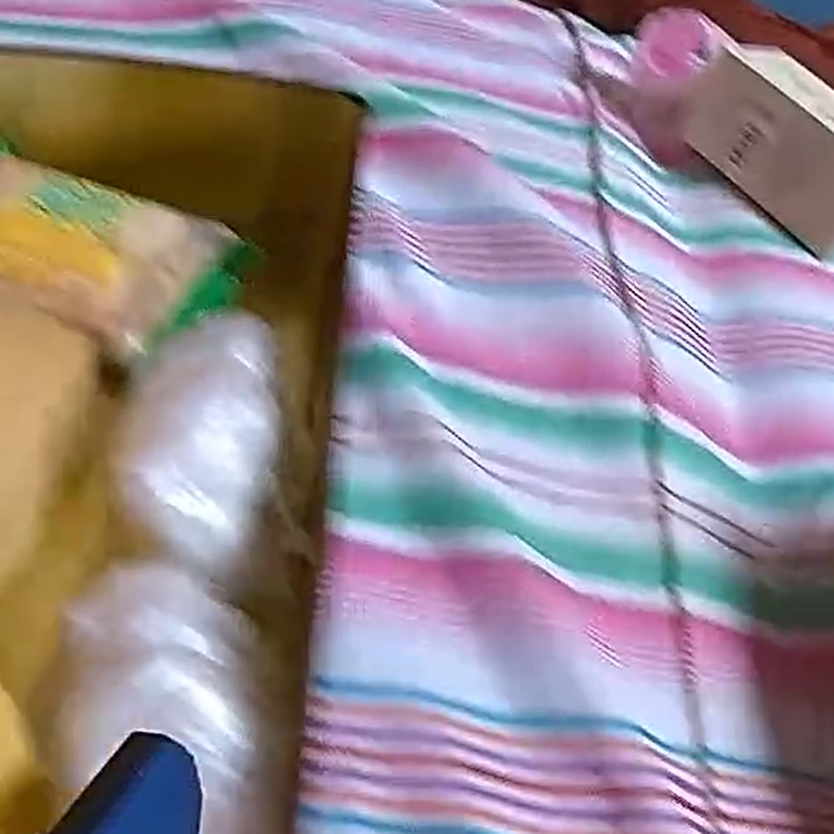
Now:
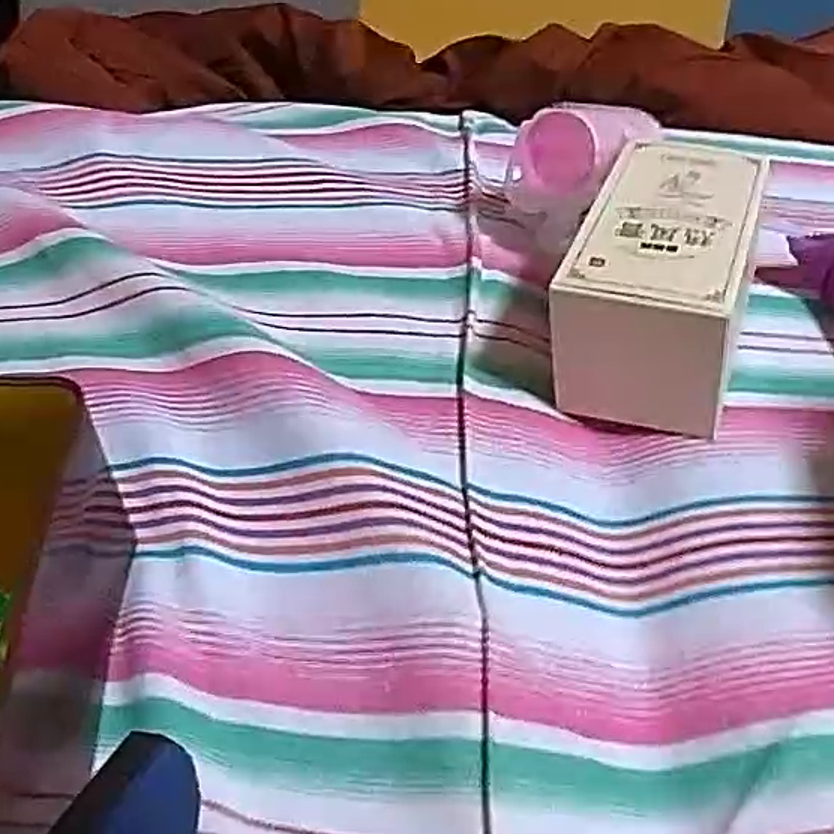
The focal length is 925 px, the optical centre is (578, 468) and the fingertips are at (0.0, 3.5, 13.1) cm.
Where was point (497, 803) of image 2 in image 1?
[661, 463]
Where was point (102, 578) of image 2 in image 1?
[339, 255]
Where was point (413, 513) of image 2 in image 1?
[582, 266]
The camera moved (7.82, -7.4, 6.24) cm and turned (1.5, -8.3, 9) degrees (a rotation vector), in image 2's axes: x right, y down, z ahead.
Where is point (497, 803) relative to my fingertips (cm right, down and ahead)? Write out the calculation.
Same point in image 1: (661, 463)
Lens distortion: significant, but it mostly cancels in the depth
With the camera's turn undone = (661, 463) rotated by (-1.5, 8.3, -9) degrees = (798, 463)
Parallax in y = 463 - 803 = -340 px
Pixels from centre = 463 - 468 = -5 px
Depth = (focal length × move down - pixels from centre × move ahead) / parallax = (925 × (-7.4) - (-5) × 6.24) / (-340) = (-6845 - (-31.2)) / (-340) = -6813.8 / (-340) = 20.0 cm
Right of the camera ≈ -1.9 cm
Down from the camera ≈ 7.6 cm
From the fingertips = (right, down, depth) - fingertips = (-1.9, 7.6, 20.0) - (0.0, 3.5, 13.1) = (-1.9, 4.1, 6.9) cm
Between the fingers? no
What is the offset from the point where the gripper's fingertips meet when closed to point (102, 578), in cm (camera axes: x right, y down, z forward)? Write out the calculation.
Same point in image 1: (339, 255)
Lens distortion: too large to triangulate
Depth ≈ 20.4 cm
Right of the camera ≈ -11.7 cm
Down from the camera ≈ 2.7 cm
From the fingertips = (right, down, depth) - fingertips = (-11.7, 2.7, 20.4) - (0.0, 3.5, 13.1) = (-11.7, -0.8, 7.3) cm
Between the fingers? no
